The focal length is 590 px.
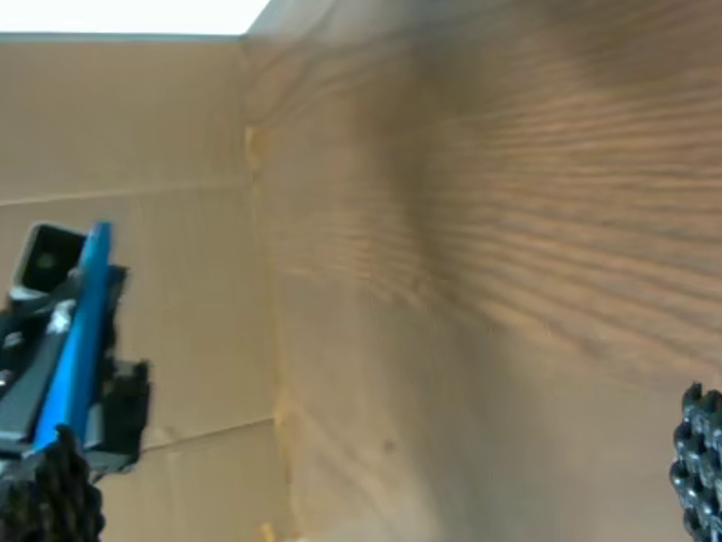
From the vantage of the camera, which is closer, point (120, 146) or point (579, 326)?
point (579, 326)

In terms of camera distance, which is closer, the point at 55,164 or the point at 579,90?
the point at 579,90

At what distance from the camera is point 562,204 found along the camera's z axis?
0.310 metres

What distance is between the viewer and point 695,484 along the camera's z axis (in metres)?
0.081

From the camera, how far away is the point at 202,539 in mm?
935

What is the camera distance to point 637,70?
0.836ft

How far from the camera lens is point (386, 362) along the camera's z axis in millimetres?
552

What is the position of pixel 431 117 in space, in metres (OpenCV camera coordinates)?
(0.050, -0.109, 0.417)

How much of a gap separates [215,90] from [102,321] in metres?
0.700

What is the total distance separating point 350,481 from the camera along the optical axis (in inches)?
27.31

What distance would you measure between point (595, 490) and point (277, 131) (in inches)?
23.35

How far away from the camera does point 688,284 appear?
9.77 inches

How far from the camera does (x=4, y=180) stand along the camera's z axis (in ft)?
2.548

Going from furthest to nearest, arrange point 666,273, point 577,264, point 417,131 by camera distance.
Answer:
1. point 417,131
2. point 577,264
3. point 666,273

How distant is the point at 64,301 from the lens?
9.74 inches

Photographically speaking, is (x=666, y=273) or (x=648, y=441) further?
(x=648, y=441)

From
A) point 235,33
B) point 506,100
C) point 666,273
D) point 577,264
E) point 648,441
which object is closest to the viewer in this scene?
point 666,273

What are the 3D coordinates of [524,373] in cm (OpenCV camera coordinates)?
(10.0, 6.2, 36.1)

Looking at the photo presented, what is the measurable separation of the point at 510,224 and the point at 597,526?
17.4 cm

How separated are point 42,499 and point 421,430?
17.39 inches

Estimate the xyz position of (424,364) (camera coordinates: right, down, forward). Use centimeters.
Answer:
(5.2, 7.6, 48.2)

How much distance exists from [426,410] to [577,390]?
0.188 meters

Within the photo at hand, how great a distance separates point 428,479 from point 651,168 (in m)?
0.341
